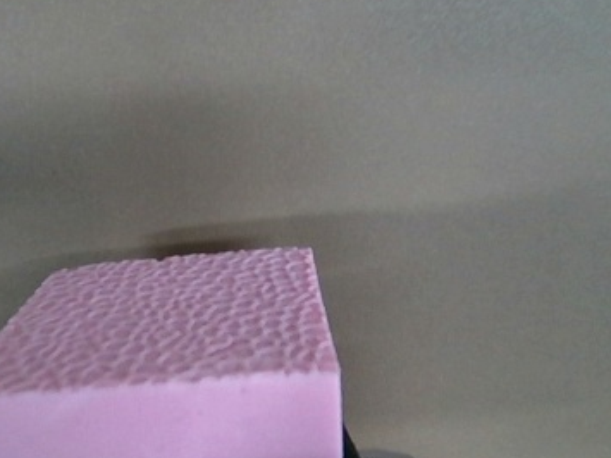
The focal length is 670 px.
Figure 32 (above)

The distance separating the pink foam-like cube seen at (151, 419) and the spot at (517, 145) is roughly five inches.
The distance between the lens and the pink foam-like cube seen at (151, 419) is four inches.
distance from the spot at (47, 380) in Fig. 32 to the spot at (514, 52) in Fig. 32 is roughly five inches
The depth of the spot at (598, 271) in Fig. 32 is eight inches.
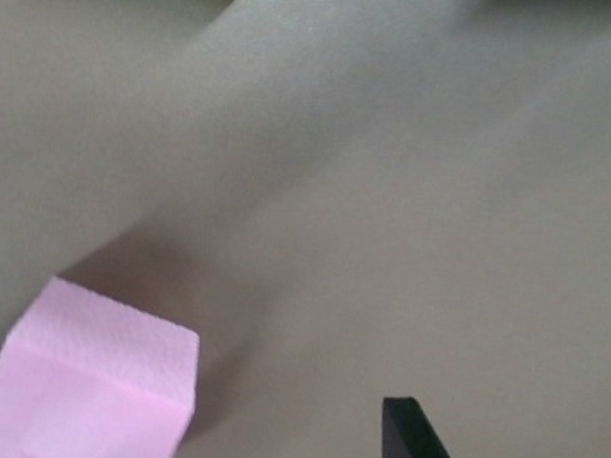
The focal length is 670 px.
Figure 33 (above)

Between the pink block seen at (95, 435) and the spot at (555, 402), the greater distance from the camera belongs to the spot at (555, 402).
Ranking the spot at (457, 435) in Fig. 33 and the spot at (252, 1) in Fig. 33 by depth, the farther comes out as the spot at (457, 435) in Fig. 33.
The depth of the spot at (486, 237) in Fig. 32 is seven inches.
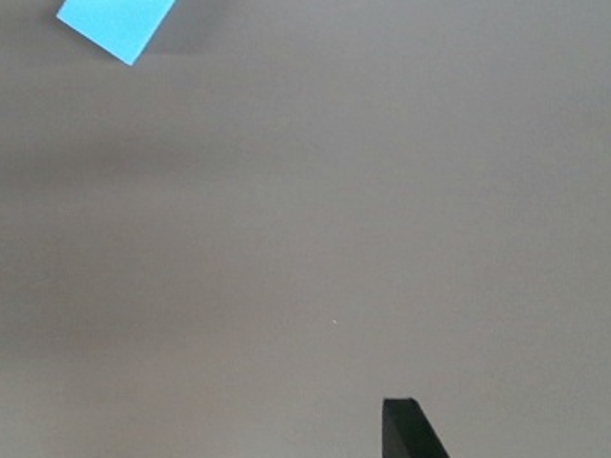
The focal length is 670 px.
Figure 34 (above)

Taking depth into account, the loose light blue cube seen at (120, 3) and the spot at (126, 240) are eight inches apart.
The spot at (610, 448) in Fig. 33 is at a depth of eleven inches.
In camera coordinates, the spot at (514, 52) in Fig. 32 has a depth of seven inches.
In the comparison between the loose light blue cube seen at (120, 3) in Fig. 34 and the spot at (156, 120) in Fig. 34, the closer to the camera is the loose light blue cube seen at (120, 3) in Fig. 34.
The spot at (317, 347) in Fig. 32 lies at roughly four inches from the camera.
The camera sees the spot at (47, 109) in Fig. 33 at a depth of nine inches.
